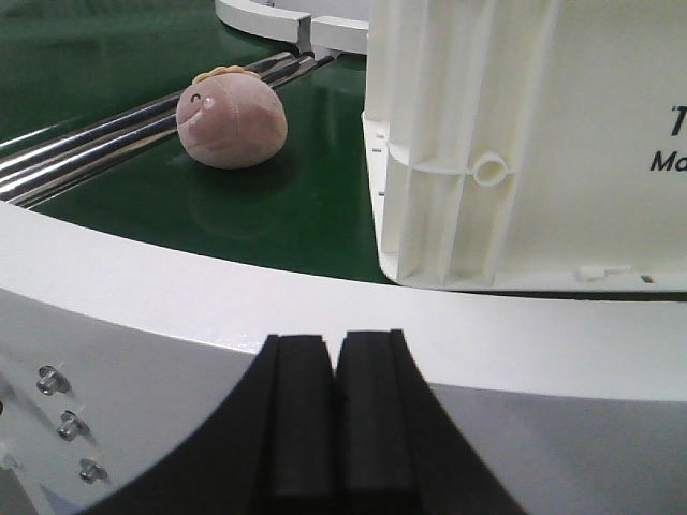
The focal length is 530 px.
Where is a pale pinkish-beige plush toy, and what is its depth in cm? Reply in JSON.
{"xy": [230, 115], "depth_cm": 40.8}
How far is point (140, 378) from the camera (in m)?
0.273
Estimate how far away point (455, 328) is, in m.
0.265
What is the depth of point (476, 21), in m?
0.213
